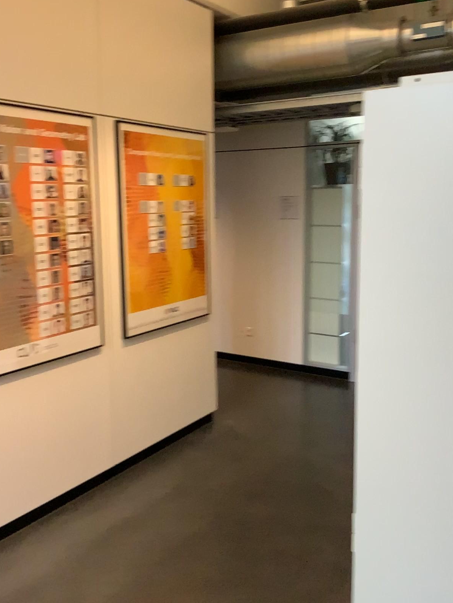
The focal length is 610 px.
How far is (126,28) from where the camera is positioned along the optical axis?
11.5ft

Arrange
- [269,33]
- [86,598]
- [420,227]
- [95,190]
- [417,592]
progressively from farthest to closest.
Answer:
[269,33] > [95,190] > [86,598] > [417,592] > [420,227]

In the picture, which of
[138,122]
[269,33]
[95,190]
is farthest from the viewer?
[269,33]

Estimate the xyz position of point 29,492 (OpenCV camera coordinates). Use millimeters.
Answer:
(-1023, 995, 3198)

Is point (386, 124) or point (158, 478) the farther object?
point (158, 478)

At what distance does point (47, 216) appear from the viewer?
311cm

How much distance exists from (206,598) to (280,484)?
111cm

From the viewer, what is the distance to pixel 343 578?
2.74 m

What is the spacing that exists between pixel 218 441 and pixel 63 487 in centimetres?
121

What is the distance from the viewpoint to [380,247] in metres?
1.21

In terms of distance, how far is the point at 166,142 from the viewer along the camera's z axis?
3919 mm

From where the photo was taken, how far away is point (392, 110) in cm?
116

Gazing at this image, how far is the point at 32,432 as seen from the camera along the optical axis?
3.18m

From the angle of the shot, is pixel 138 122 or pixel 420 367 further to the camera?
pixel 138 122

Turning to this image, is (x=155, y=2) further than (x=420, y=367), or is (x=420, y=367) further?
(x=155, y=2)

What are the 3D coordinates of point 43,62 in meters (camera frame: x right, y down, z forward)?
(-0.92, -1.20, 3.01)

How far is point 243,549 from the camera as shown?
2963mm

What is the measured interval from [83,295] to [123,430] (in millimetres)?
929

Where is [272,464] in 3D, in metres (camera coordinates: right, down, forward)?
(0.29, 1.03, 3.90)

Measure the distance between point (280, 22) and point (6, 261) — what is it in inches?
104

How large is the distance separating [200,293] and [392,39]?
2.13 m

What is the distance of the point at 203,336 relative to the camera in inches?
177

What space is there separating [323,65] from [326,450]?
8.62 feet
